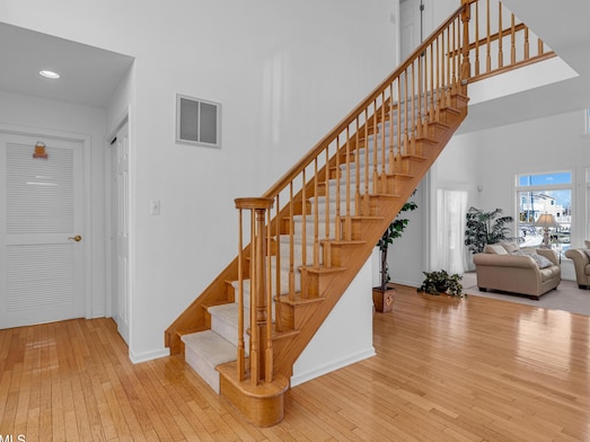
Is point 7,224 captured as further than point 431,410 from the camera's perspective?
Yes

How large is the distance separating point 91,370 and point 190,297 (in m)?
0.87

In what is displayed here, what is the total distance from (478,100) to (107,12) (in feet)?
11.7

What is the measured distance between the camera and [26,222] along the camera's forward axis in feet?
11.1

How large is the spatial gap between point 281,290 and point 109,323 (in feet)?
7.37

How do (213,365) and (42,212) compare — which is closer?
(213,365)

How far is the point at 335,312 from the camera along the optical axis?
2.75 m

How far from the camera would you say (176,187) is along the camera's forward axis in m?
2.81

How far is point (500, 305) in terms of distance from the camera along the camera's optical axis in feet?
16.6

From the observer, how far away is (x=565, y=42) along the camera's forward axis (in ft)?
8.20

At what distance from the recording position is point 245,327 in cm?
243

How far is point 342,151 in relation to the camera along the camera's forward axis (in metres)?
3.75

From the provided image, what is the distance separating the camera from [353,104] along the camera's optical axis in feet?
12.4

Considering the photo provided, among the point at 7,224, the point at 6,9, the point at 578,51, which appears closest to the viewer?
the point at 6,9

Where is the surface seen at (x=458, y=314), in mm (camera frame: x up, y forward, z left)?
(-1181, 4546, -2059)

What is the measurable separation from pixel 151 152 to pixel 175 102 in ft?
1.56

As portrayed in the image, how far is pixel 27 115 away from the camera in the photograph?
3.30m

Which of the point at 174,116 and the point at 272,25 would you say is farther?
the point at 272,25

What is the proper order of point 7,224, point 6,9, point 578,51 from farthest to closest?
point 7,224 > point 578,51 > point 6,9

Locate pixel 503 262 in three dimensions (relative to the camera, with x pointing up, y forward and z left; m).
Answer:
(-0.64, 5.65, -3.24)

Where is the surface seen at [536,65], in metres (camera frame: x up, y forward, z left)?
(1.46, 3.42, -2.25)

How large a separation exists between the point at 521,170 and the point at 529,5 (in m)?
7.15

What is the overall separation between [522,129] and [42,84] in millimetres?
9021
